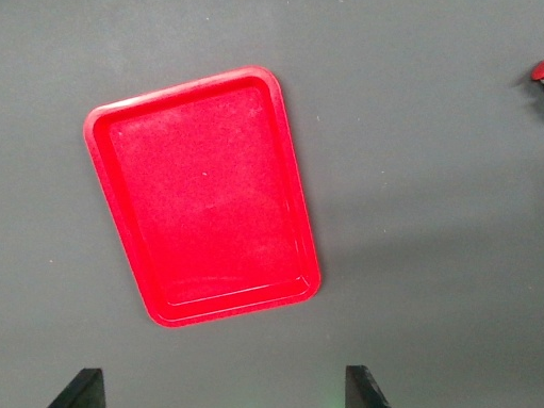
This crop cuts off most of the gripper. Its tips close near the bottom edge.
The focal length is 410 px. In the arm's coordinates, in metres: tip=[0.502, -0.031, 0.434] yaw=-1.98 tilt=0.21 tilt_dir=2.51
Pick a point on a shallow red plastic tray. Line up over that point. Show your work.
Shallow red plastic tray: at (196, 163)
Where the gripper would land: (259, 192)
Error right in the picture ≈ -0.087 m
Error up in the picture ≈ 0.043 m
Picture right, in the arm's axes = (cos(yaw), sin(yaw)) = (cos(-1.98), sin(-1.98)) = (-0.398, -0.917)
Picture up, in the arm's axes = (-sin(yaw), cos(yaw)) = (0.917, -0.398)
Move = error right × picture right + error up × picture up = -0.087 × (-0.398, -0.917) + 0.043 × (0.917, -0.398) = (0.074, 0.063) m
Target = tip + move = (0.502, -0.031) + (0.074, 0.063) = (0.576, 0.032) m
Distance to move = √(0.074² + 0.063²) = 0.097 m
Lined up before the move (within 0.02 m)? 0.097 ≥ 0.02, so no
